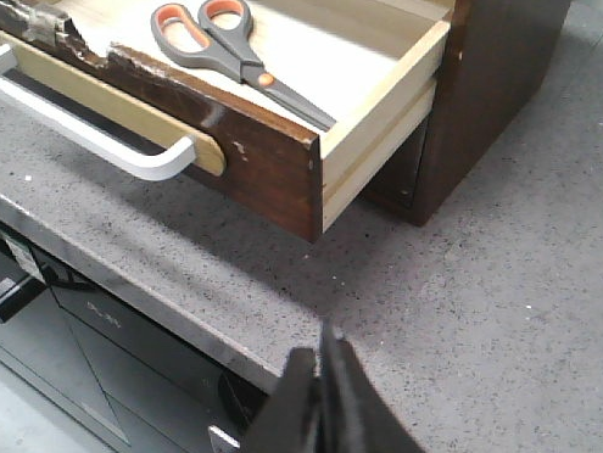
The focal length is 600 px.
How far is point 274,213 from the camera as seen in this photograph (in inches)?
13.28

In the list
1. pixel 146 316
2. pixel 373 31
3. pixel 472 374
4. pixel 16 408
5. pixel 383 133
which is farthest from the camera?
pixel 16 408

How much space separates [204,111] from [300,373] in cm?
23.3

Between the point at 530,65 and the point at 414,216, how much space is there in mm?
183

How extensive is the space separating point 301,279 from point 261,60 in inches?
6.39

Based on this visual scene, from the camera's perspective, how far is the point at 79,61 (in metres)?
0.35

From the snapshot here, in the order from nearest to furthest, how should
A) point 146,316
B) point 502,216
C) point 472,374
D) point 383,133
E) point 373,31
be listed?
point 383,133 < point 472,374 < point 373,31 < point 502,216 < point 146,316

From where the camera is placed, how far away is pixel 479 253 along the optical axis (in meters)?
0.47

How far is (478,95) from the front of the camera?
43.8cm

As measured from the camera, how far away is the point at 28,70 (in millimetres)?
392

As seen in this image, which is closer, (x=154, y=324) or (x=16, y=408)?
(x=154, y=324)

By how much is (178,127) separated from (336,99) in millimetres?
121

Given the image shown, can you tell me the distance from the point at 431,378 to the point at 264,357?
113mm

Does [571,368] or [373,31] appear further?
[373,31]

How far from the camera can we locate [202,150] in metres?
0.33

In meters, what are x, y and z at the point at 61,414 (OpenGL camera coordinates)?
(-0.507, -0.398, -1.289)

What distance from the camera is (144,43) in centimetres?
45.0

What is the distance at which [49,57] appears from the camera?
36.8 centimetres

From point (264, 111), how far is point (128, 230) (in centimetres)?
23.8

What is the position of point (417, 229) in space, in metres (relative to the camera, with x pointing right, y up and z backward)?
(0.094, -0.002, -0.485)

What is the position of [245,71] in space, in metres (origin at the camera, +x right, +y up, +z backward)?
(-0.039, 0.107, -0.417)

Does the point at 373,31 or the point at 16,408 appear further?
the point at 16,408

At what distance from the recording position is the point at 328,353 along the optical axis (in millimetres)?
107
